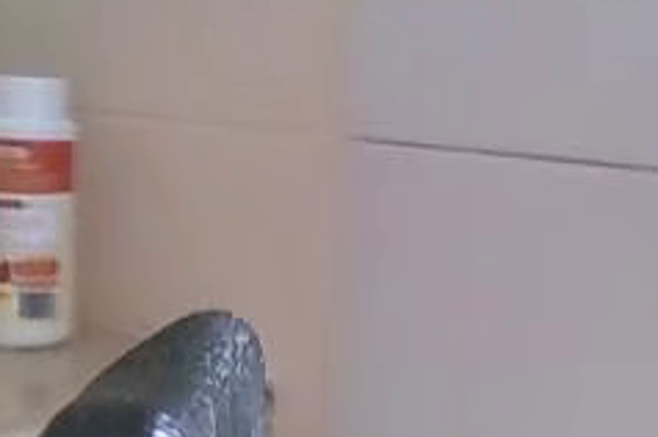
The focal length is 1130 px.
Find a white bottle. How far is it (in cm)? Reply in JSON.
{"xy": [26, 136], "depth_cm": 54.0}
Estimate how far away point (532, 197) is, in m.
0.443
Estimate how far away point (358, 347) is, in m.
0.504
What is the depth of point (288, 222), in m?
0.527
